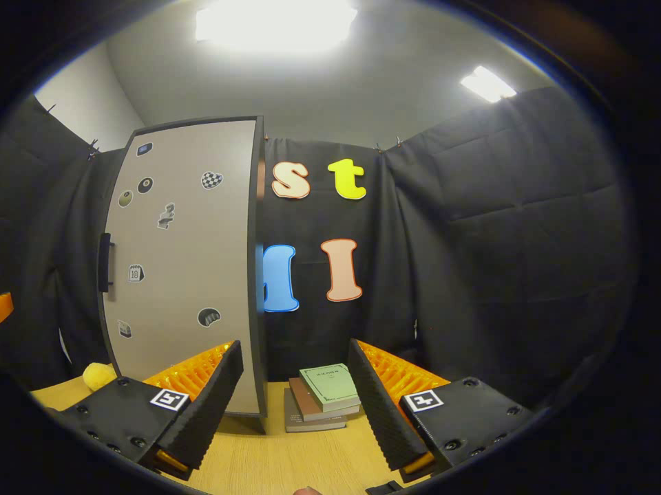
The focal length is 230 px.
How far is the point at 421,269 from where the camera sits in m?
0.841

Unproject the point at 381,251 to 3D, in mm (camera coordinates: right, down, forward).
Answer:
(229, 18, 969)

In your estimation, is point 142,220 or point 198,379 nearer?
point 198,379

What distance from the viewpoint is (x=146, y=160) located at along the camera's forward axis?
33.1 cm

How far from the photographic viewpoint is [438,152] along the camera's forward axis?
830mm

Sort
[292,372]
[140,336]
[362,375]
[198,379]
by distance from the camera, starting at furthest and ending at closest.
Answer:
[292,372] > [140,336] > [362,375] > [198,379]

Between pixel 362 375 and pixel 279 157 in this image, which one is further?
pixel 279 157

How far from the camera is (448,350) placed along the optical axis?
66.1cm

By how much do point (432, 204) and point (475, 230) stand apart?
235 mm

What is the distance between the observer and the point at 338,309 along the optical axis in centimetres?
92.2

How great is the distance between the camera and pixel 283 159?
965mm

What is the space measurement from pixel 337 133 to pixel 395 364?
54.69 inches

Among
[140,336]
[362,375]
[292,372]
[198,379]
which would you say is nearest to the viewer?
[198,379]

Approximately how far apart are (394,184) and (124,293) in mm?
1150

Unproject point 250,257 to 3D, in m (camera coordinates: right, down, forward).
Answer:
(-0.144, 0.020, 0.378)

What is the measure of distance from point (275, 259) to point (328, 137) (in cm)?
89.5

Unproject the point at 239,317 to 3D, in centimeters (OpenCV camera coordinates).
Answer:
(-16.4, 14.8, 35.7)

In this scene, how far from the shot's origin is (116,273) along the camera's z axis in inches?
10.98

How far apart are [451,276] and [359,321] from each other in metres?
0.466

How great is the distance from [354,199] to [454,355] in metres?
0.894

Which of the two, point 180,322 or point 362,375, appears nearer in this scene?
point 362,375

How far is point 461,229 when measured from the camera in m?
0.732

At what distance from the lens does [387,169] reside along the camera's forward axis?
3.537 feet
